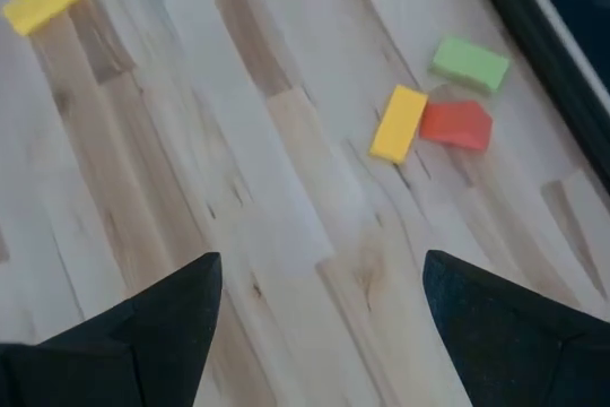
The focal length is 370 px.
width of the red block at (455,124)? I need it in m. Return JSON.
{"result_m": 0.037}
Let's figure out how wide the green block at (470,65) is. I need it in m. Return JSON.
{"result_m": 0.034}
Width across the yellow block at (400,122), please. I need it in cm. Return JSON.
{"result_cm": 3.0}
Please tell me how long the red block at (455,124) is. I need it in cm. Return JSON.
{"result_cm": 5.9}
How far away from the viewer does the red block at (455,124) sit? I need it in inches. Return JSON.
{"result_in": 11.9}
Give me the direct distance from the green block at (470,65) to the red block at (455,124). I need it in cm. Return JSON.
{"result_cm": 5.6}
